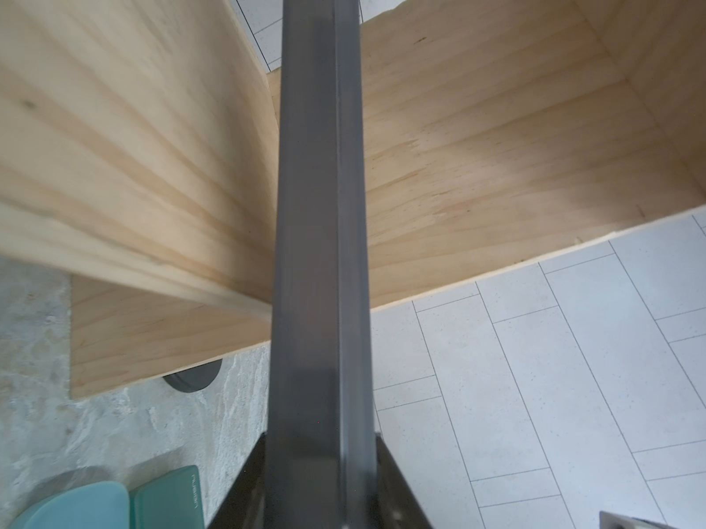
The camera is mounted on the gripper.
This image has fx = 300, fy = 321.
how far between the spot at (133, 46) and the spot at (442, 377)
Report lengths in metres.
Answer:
Approximately 0.633 meters.
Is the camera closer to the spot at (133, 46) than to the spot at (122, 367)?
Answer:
Yes.
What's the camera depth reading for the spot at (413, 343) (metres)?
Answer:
Approximately 0.629 meters.
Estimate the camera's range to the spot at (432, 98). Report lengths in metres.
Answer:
Approximately 0.192 meters.
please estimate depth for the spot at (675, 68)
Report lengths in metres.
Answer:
Approximately 0.148 meters.
